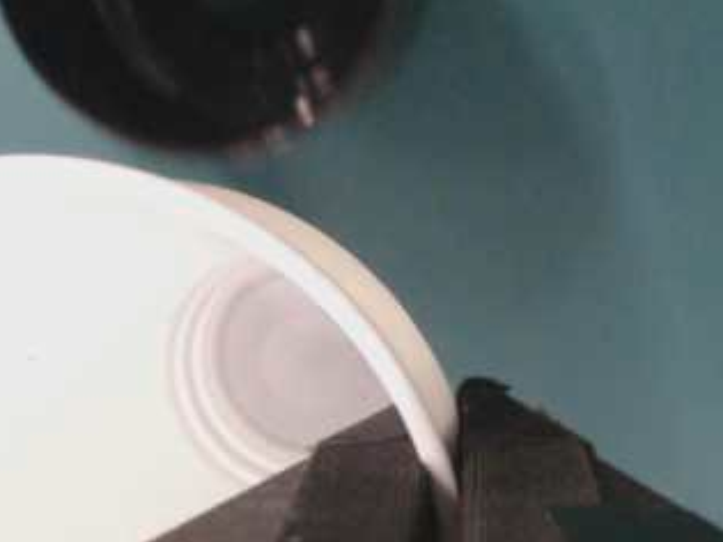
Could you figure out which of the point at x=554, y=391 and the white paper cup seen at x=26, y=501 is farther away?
The point at x=554, y=391.

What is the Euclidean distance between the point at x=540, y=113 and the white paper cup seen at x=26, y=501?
18.5cm.

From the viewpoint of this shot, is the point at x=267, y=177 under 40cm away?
Yes.

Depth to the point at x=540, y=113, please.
31.8cm.

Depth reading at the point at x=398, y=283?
32.8cm.

